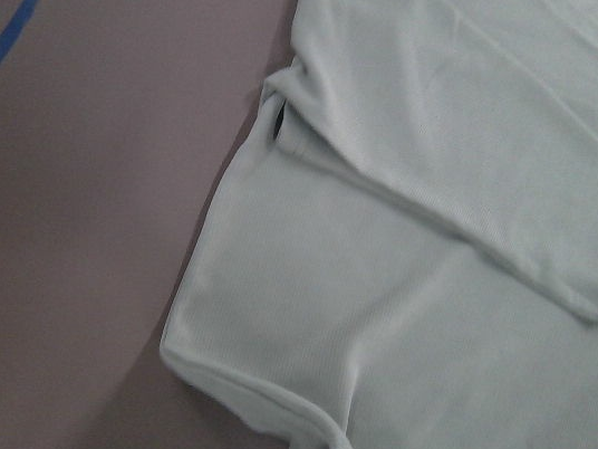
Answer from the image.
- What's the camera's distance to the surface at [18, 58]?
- about 331 mm
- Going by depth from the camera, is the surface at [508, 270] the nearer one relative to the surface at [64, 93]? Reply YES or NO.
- NO
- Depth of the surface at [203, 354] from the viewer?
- about 328 mm
